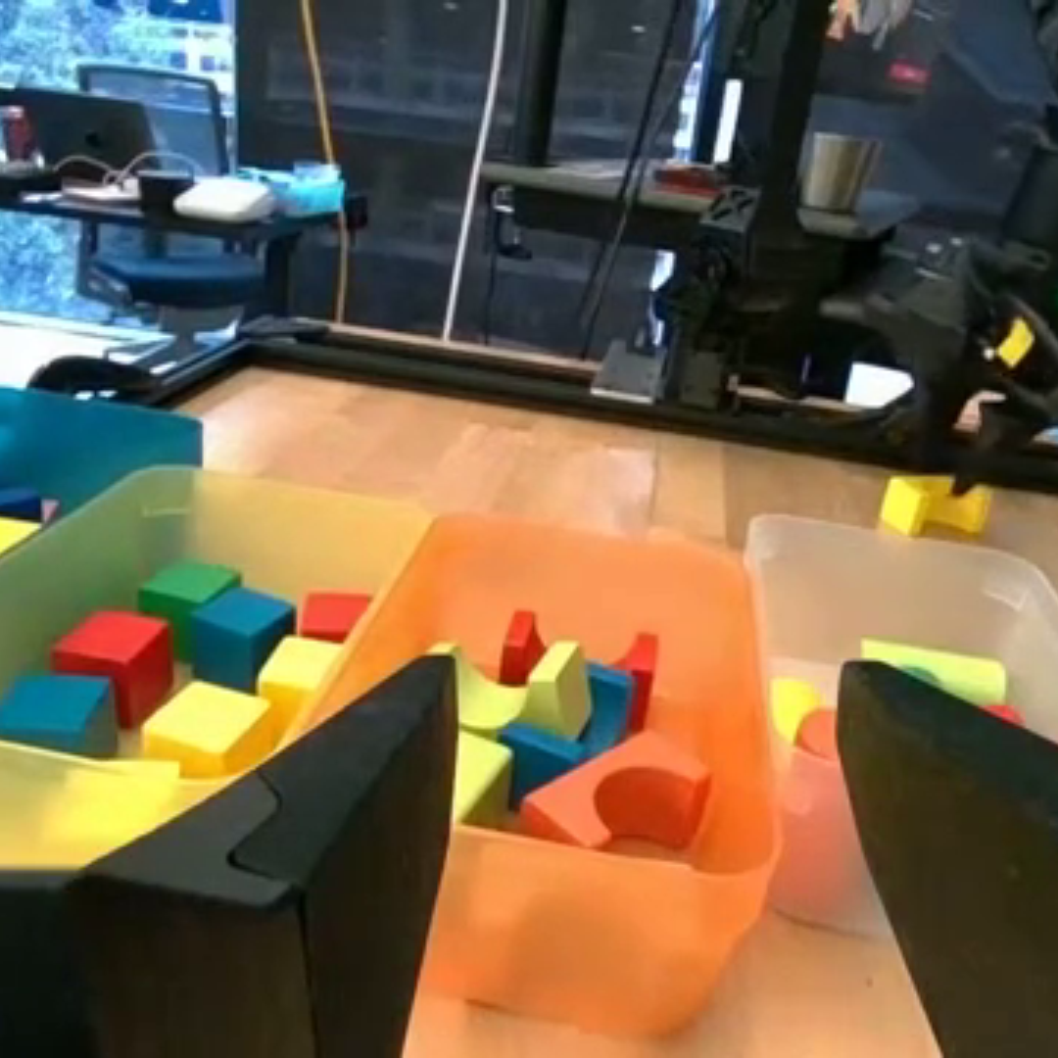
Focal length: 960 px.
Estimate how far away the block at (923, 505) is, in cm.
63.1
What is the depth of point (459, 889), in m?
0.24
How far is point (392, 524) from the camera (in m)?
0.40
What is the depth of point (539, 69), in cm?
116.6
